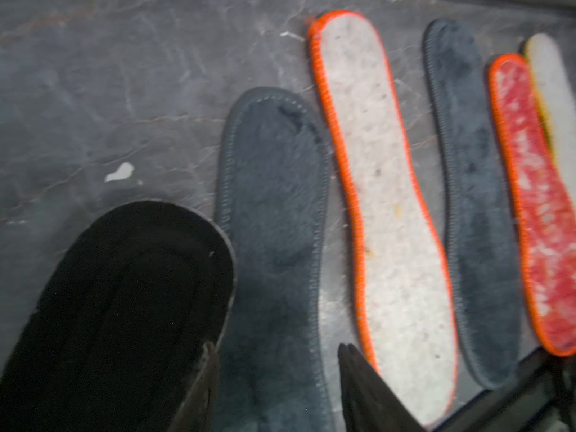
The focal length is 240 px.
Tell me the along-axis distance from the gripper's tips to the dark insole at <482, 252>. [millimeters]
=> The approach-axis offset between the TCP and the dark insole at <482, 252> is 89 millimeters.
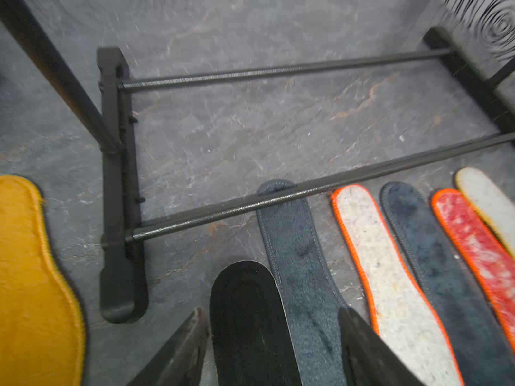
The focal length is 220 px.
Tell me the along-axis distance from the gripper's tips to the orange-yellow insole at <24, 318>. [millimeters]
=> The approach-axis offset between the TCP and the orange-yellow insole at <24, 318> is 52 millimeters.
